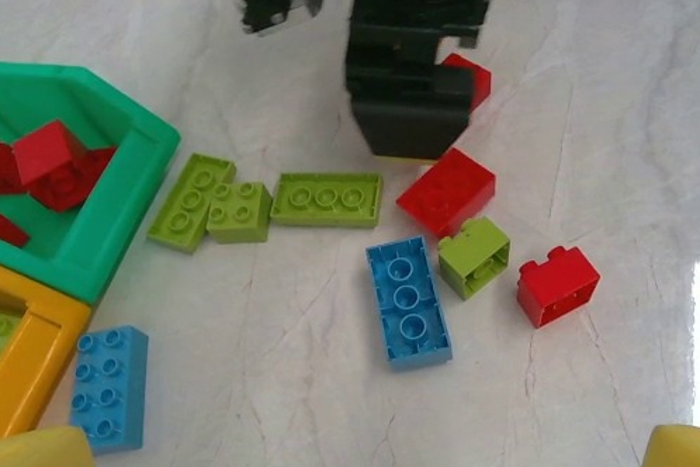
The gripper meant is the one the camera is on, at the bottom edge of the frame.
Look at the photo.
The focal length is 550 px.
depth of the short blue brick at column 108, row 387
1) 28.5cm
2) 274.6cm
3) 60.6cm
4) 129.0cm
1
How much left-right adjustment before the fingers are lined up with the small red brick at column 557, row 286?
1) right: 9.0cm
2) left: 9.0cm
1
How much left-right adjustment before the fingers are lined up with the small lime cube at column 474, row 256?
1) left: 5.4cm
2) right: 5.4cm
2
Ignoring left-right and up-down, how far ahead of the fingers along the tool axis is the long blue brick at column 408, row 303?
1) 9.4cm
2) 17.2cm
2
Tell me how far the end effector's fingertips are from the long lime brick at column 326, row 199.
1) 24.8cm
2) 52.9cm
1
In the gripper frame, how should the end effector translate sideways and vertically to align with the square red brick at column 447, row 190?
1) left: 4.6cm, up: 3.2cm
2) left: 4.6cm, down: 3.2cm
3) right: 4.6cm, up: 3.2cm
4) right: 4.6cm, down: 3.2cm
4
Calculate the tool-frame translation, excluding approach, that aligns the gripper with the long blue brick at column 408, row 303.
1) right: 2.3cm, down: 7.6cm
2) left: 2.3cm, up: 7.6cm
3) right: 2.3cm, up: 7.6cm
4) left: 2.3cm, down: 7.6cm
1
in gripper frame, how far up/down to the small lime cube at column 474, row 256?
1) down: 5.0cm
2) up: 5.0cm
1
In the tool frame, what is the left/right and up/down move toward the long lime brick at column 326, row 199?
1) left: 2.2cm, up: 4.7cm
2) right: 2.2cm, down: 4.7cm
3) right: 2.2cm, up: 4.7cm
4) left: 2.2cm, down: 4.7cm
4
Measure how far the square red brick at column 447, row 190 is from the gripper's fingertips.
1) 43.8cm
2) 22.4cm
2
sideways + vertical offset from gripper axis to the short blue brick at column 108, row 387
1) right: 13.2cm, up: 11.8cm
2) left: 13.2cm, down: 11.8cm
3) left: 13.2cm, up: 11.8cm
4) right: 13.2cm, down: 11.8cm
2
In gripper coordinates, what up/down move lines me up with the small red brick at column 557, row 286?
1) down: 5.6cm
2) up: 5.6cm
1
